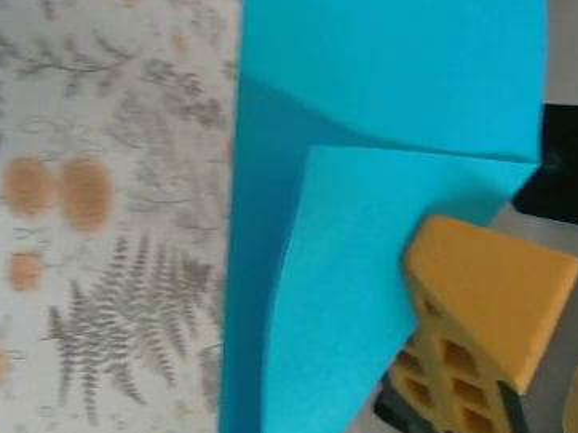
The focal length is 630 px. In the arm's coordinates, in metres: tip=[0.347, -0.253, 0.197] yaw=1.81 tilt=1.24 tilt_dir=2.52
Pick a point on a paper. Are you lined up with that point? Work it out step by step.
Paper: pixel (393, 43)
Spot straight below the gripper: left of the image
Error right in the image: about 0.041 m
Error up in the image: about 0.069 m
Image right, in the arm's axes = (cos(yaw), sin(yaw)) = (cos(1.81), sin(1.81)) = (-0.237, 0.972)
Image up, in the arm's axes = (-sin(yaw), cos(yaw)) = (-0.972, -0.237)
Move = error right * image right + error up * image up = 0.041 * (-0.237, 0.972) + 0.069 * (-0.972, -0.237) = (-0.077, 0.023) m
Goal = tip + move = (0.347, -0.253) + (-0.077, 0.023) = (0.270, -0.230) m
Distance to move = sqrt((-0.077)^2 + 0.023^2) = 0.080 m
Lined up (within 0.02 m)? 0.080 >= 0.02, so no
